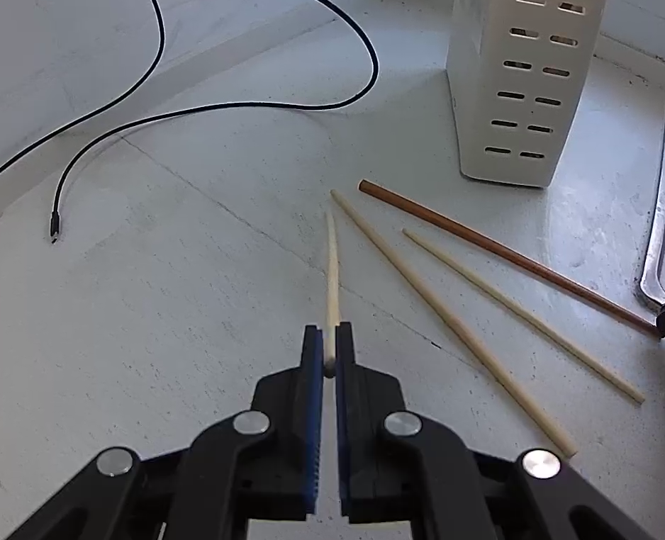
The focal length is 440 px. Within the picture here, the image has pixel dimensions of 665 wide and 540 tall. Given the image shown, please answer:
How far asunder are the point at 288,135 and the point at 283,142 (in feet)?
0.04

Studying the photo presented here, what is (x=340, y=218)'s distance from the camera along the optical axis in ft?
1.01

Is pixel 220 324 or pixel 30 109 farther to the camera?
pixel 30 109

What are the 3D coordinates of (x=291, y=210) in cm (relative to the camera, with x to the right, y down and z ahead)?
(-3.0, -4.3, 31.4)

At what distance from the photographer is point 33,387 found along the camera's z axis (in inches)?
8.86

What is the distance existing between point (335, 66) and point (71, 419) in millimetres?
432

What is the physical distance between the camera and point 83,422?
21.4cm

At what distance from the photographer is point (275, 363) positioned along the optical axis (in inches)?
9.47

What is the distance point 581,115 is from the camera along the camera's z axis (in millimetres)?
398

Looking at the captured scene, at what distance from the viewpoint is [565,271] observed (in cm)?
27.2

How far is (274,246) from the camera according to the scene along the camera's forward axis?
0.961ft

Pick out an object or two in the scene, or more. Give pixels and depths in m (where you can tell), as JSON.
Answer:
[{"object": "white slotted utensil holder", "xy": [525, 65], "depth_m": 0.240}, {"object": "pale chopstick", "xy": [332, 285]}]

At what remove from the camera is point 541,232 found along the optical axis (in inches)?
11.58

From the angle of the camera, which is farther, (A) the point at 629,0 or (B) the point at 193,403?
(A) the point at 629,0

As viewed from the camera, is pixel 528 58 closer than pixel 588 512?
No

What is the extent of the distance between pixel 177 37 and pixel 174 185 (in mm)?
194

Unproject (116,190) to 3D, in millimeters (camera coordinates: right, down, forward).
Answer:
(-185, -65, 336)

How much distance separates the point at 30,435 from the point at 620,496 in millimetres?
341
